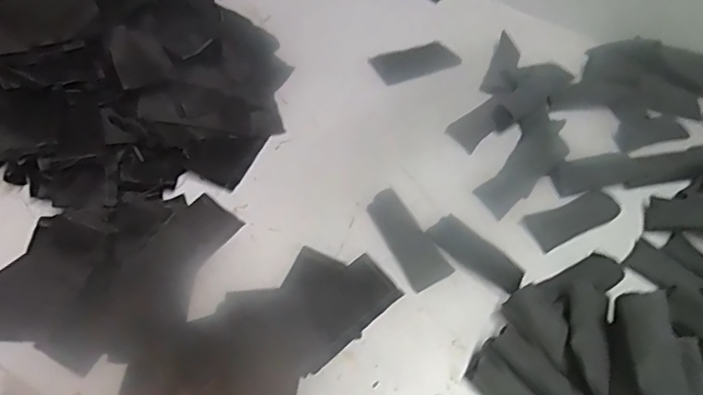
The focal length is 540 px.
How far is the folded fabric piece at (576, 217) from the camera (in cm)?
58.8
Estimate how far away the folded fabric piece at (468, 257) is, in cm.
53.5
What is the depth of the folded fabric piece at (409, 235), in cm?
52.7
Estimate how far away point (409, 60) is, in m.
0.71
